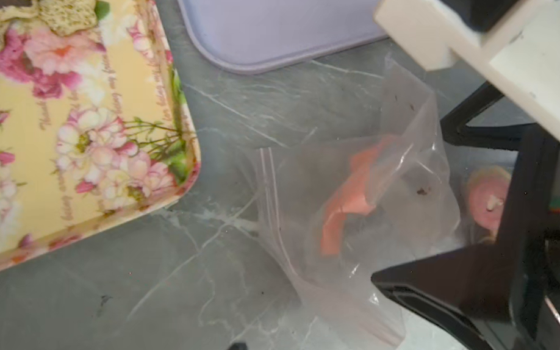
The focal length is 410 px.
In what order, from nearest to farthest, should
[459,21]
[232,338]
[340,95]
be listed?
[459,21] → [232,338] → [340,95]

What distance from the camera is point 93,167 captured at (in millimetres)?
254

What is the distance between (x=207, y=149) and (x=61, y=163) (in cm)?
7.2

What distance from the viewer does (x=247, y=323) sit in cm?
24.1

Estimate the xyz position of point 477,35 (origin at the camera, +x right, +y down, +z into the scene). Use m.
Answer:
(0.053, -0.036, 0.100)

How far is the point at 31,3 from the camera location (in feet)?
0.850

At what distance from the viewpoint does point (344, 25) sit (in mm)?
272

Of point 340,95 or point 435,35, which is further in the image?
point 340,95

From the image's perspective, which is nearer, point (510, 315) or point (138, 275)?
point (510, 315)

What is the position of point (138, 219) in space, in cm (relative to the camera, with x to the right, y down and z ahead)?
(-7.2, 2.1, 25.2)

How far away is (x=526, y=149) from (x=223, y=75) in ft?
0.623

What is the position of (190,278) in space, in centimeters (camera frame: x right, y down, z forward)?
(-4.4, 5.1, 24.6)

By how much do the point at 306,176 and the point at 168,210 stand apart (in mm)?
77

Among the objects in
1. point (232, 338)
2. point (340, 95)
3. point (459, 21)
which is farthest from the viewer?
point (340, 95)

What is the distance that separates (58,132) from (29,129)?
13mm

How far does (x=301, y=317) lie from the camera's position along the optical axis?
0.790ft

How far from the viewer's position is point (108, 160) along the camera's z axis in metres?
0.255

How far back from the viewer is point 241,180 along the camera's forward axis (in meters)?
0.256

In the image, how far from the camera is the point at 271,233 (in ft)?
0.820

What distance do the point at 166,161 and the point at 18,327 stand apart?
97 mm

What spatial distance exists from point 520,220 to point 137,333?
0.651ft

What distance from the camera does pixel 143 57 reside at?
0.877 feet

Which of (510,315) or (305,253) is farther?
(305,253)
